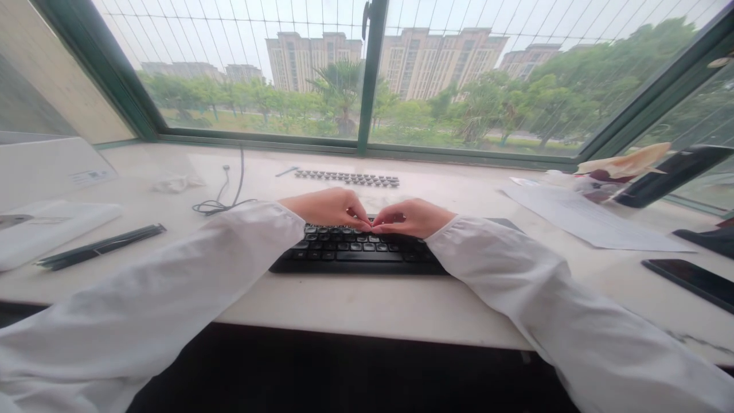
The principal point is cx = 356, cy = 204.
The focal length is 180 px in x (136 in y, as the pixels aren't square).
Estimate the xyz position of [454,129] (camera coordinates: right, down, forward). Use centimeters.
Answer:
(266.6, -273.0, 484.9)

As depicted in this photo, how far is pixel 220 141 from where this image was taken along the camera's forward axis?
0.766 m

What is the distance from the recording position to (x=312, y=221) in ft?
0.754

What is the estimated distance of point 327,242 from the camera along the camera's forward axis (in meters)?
0.264

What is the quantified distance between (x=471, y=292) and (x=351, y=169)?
520 millimetres

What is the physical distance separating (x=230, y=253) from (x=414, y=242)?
0.778 ft

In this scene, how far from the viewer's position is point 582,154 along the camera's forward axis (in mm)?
733

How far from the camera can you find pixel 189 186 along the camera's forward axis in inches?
16.37

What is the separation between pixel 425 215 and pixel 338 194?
0.409ft

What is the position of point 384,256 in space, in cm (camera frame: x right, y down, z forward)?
(3.8, 9.5, 24.9)

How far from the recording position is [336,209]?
9.43 inches

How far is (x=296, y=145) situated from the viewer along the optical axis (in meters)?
0.755

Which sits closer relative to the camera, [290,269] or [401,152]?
[290,269]

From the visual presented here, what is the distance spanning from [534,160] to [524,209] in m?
0.566

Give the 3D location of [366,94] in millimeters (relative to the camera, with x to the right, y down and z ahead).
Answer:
(30, -488, 593)

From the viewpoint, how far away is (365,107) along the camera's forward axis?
24.22 inches

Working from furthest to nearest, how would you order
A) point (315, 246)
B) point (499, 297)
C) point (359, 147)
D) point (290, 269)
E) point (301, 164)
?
point (359, 147), point (301, 164), point (315, 246), point (290, 269), point (499, 297)

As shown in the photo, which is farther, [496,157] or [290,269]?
[496,157]

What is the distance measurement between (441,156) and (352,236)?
718 mm

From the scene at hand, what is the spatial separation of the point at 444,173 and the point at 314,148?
0.539m

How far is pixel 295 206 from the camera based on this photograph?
21.8 centimetres

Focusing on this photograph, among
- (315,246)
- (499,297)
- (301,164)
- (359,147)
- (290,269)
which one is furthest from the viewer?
(359,147)

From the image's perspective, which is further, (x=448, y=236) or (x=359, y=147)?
(x=359, y=147)
